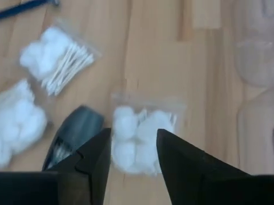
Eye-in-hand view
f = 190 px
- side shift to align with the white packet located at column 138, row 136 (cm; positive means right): 1.2
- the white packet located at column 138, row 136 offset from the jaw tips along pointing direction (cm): 9.3
